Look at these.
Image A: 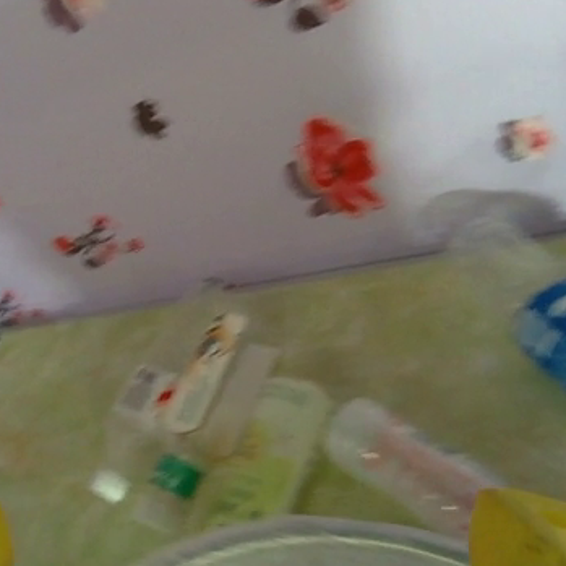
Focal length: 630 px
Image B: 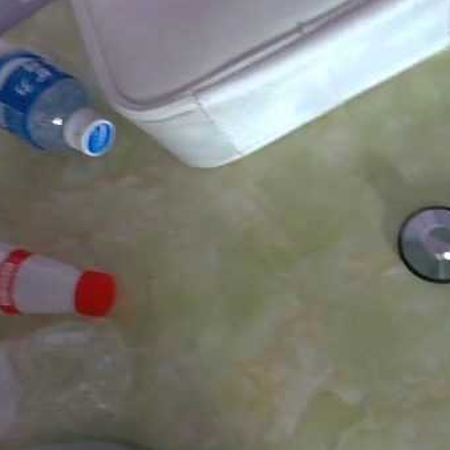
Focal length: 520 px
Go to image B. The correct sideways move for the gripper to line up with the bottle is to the left.
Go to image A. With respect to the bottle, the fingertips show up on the left side of the frame.
